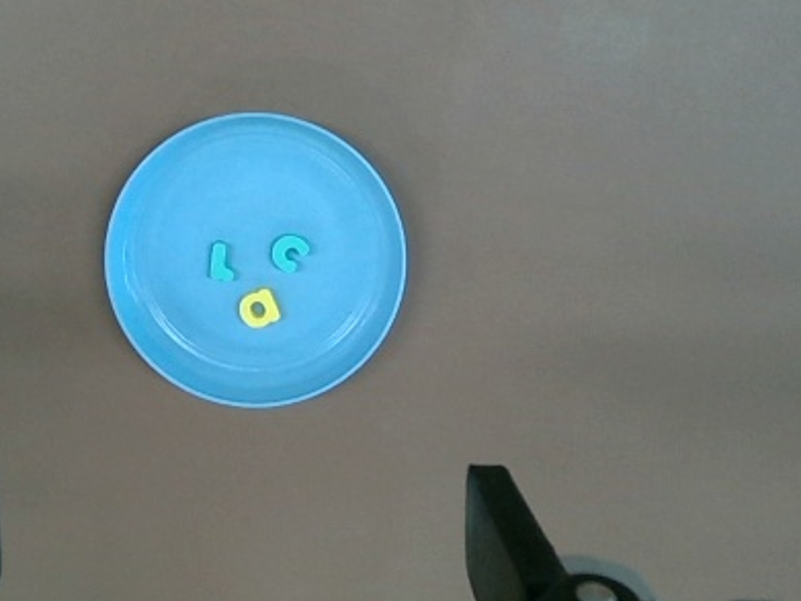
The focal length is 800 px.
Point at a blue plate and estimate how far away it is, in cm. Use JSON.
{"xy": [255, 259], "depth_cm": 54.2}
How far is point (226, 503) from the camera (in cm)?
57.2
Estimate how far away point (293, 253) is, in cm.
54.1
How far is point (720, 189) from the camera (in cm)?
54.4
